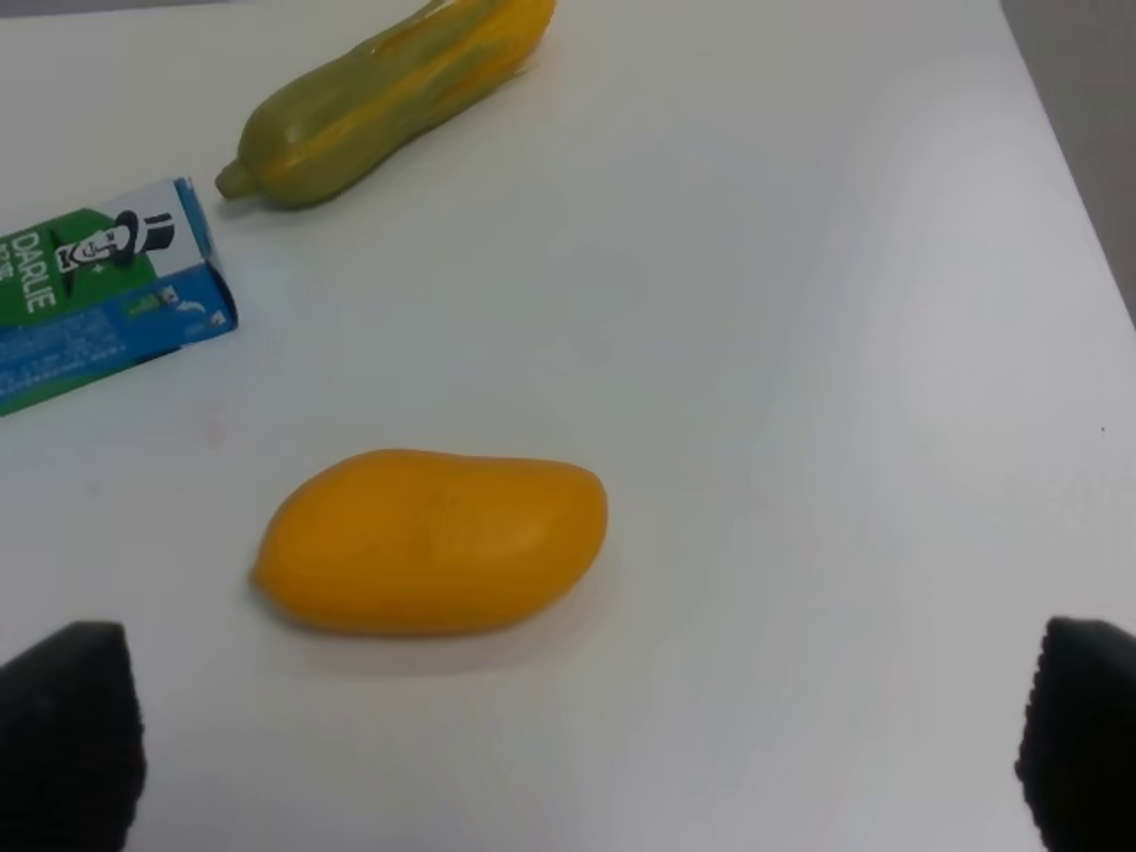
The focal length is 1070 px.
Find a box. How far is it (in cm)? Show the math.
Position in the image: (107, 293)
Edge pixels: (66, 213), (122, 370)
Size in the image = sqrt((122 - 66)^2 + (370 - 213)^2) = 167 px
Physical size: about 7.1 cm
Depth = focal length * physical size / size in the image = 1070 * 7.1 / 167 = 45.5 cm
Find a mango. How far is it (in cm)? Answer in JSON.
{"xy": [430, 542], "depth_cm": 34.9}
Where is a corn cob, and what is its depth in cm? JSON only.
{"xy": [382, 98], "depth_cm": 50.5}
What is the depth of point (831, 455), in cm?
42.3
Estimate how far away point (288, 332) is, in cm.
47.8
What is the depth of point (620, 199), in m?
0.515
